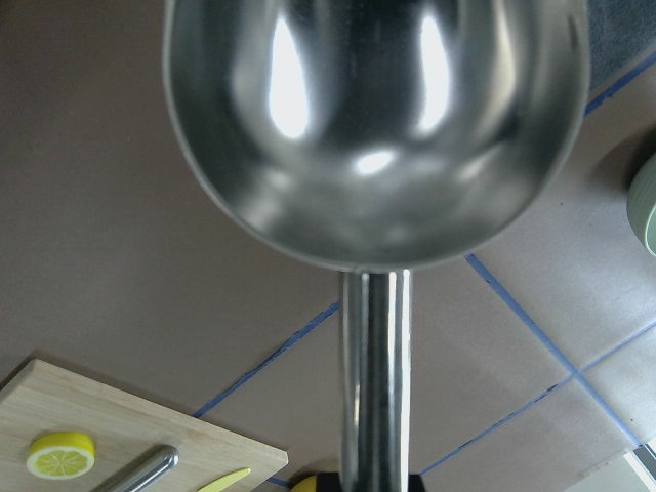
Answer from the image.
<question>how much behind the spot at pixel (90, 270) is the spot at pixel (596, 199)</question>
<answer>3.8 in.</answer>
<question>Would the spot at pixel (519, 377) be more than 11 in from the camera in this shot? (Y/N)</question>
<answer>Y.</answer>
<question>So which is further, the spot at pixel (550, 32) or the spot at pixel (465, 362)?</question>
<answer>The spot at pixel (465, 362).</answer>
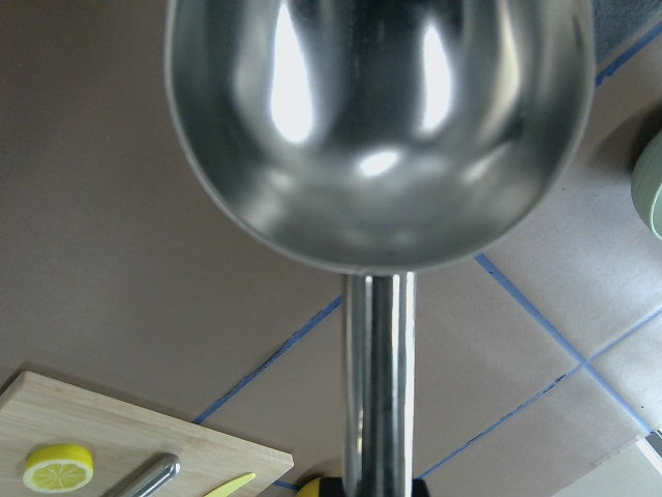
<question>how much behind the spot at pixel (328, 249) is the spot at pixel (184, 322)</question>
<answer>12.1 in.</answer>
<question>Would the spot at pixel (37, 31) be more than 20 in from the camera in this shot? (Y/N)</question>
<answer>N.</answer>
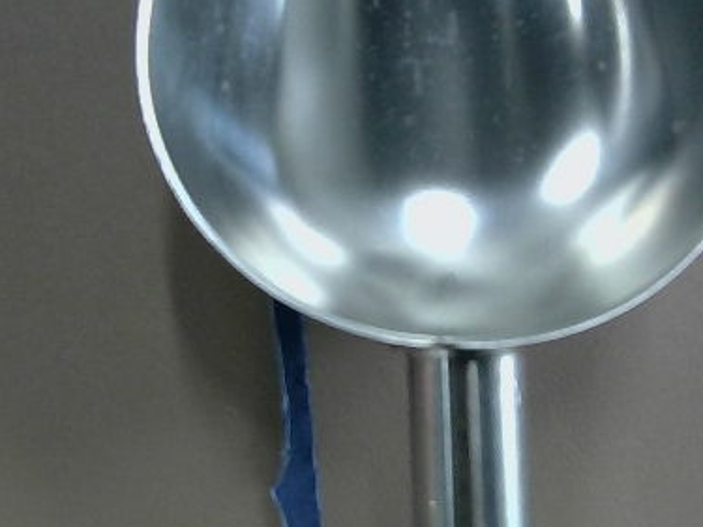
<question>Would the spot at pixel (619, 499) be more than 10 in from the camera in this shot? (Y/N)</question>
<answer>N.</answer>
